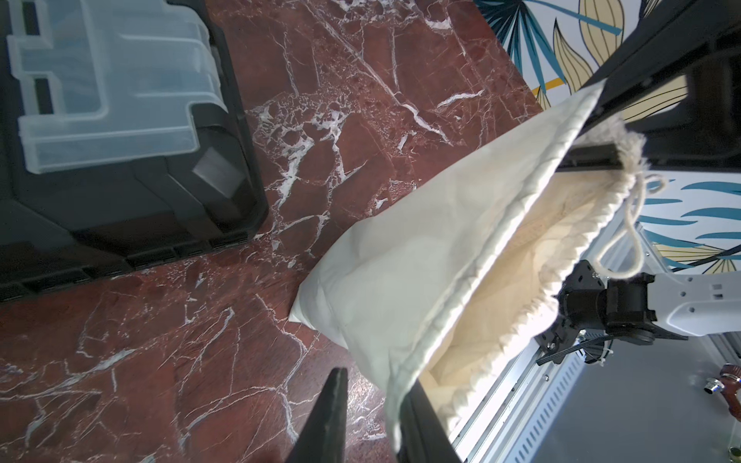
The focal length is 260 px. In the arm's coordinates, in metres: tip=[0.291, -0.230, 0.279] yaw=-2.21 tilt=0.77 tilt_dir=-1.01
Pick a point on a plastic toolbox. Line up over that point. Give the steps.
Plastic toolbox: pixel (132, 185)
Spot straight below the gripper: (304, 321)
Gap right in the image ≈ -0.121 m
Gap up in the image ≈ 0.089 m
Image right, in the arm's axes = (cos(yaw), sin(yaw)) = (cos(-2.21), sin(-2.21)) = (-0.597, -0.803)
Image up, in the arm's axes = (-sin(yaw), cos(yaw)) = (0.803, -0.597)
Move = gap right · image right + gap up · image up = -0.121 · (-0.597, -0.803) + 0.089 · (0.803, -0.597) = (0.144, 0.044) m
Goal = tip + move = (0.291, -0.230) + (0.144, 0.044) = (0.435, -0.186) m
Length of the move = √(0.144² + 0.044²) = 0.151 m
Lined up to begin with (within 0.02 m)? 0.151 ≥ 0.02, so no
